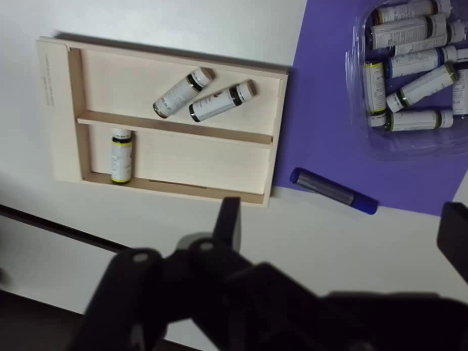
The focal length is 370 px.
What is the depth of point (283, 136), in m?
0.483
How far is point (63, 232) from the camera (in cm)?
56.0
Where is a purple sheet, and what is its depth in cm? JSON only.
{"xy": [321, 88], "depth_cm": 45.5}
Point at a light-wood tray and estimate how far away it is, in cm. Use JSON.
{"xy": [56, 113], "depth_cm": 45.3}
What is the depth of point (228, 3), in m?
0.417
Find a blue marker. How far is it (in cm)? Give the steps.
Position in the image: (326, 187)
Edge pixels: (291, 173), (376, 209)
Span in the image = √((376 - 291)² + (209 - 173)²) = 92 px
Real span ≈ 13.1 cm
Depth = focal length × real span / span in the image = 370 × 13.1 / 92 = 52.7 cm
